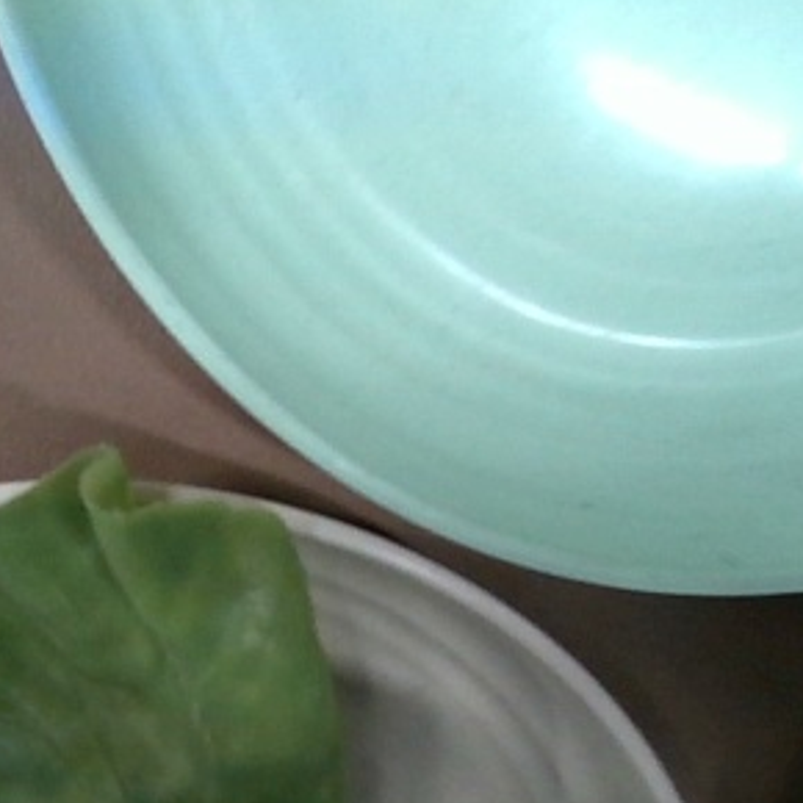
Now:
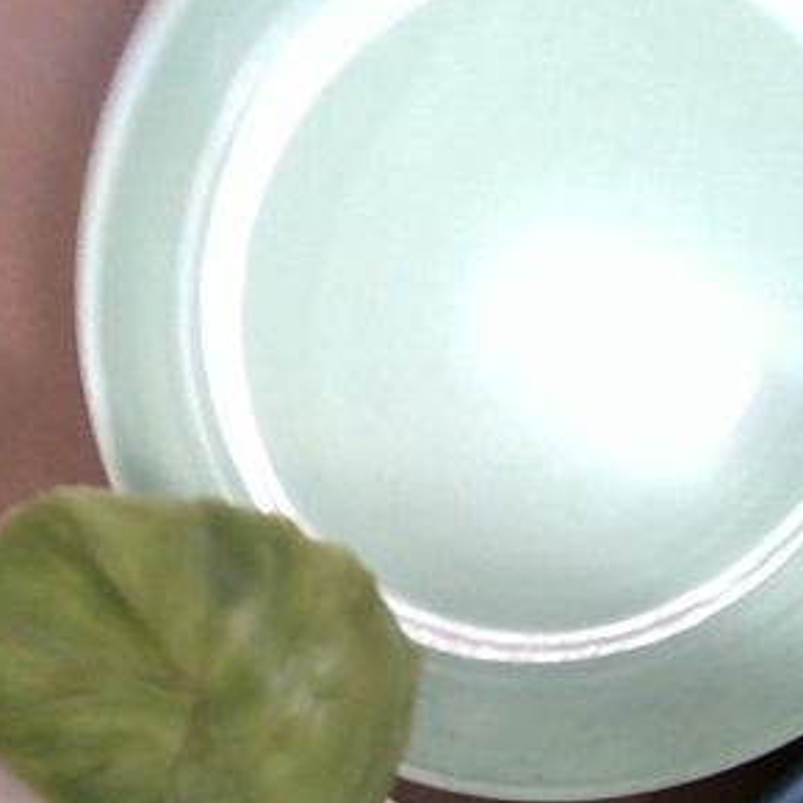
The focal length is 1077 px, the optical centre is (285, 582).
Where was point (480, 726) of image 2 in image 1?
[633, 492]
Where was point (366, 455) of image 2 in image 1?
[436, 51]
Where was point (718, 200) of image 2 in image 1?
out of view
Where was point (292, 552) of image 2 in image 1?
moved
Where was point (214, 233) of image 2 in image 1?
out of view
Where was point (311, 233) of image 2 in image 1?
out of view
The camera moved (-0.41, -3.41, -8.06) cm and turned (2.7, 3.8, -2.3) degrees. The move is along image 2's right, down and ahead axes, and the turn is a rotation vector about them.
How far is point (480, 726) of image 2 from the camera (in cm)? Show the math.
Same point in image 1: (633, 492)
Lens distortion: small
Corrected for the turn = (633, 492) rotated by (-2.7, -3.8, 2.3) degrees = (557, 556)
Shift in y = 556 - 726 = -170 px
Pixels from centre = 556 - 582 = -26 px
Depth = (focal length * move down - pixels from centre * move ahead) / shift = (1077 * (-3.41) - (-26) * (-8.06)) / (-170) = (-3672.57 - 209.56) / (-170) = -3882.13 / (-170) = 22.8 cm
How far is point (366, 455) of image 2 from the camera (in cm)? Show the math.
Same point in image 1: (436, 51)
Lens distortion: small
Corrected for the turn = (436, 51) rotated by (-2.7, -3.8, 2.3) degrees = (381, 121)
Shift in y = 121 - 455 = -334 px
Pixels from centre = 121 - 582 = -461 px
Depth = (focal length * move down - pixels from centre * move ahead) / shift = (1077 * (-3.41) - (-461) * (-8.06)) / (-334) = (-3672.57 - 3715.66) / (-334) = -7388.23 / (-334) = 22.1 cm
